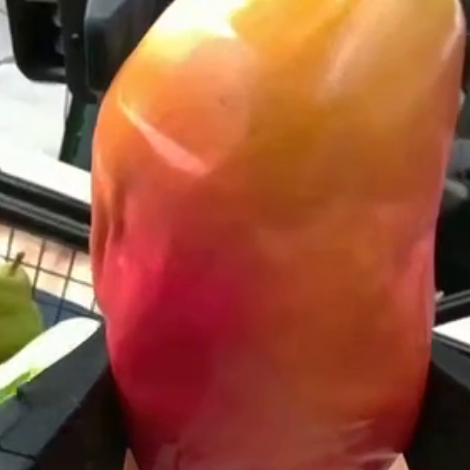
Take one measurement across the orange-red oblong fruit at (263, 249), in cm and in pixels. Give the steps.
Physical span ≈ 5.3 cm
Endpoints: (93, 235), (431, 263)
Span in the image = √((431 - 93)² + (263 - 235)²) = 339 px
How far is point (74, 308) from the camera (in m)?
0.501
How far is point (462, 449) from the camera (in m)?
0.076
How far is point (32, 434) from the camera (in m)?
0.063
